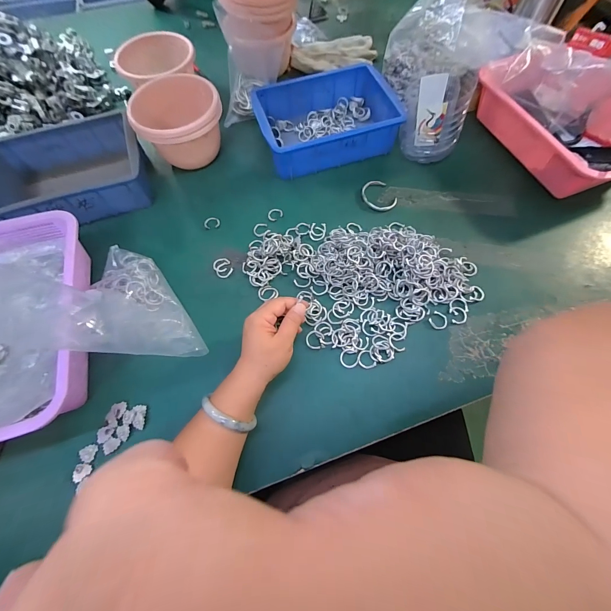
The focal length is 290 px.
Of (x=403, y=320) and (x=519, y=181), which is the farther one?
(x=519, y=181)

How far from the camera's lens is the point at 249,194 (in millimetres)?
521

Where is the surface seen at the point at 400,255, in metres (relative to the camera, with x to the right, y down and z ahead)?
(0.145, -0.076, 0.438)

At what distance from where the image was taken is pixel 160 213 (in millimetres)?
514

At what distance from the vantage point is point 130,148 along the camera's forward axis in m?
0.47

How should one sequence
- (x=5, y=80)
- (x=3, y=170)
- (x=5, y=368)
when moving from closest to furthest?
1. (x=5, y=368)
2. (x=3, y=170)
3. (x=5, y=80)

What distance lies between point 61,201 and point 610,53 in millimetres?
924

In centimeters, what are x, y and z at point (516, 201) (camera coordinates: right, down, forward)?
(36.8, -18.2, 50.0)

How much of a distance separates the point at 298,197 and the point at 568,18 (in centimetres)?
116.8

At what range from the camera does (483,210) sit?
0.49 m

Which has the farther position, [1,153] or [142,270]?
[1,153]

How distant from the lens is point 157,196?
53.4cm

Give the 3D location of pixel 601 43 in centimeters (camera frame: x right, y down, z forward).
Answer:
(48.3, -42.7, 46.9)

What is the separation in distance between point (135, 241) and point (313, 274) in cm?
30.1

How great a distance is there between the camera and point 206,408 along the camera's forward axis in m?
0.32

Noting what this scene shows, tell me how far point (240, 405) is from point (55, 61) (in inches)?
32.16

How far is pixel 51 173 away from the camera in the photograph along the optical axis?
526mm

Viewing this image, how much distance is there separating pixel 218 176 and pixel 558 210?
1.968ft

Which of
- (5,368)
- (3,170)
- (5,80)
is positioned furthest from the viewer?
(5,80)

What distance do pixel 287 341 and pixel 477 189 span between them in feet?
1.55

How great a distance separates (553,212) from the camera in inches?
18.91

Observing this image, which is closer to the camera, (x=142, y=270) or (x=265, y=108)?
(x=142, y=270)

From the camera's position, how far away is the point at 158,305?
40.0cm
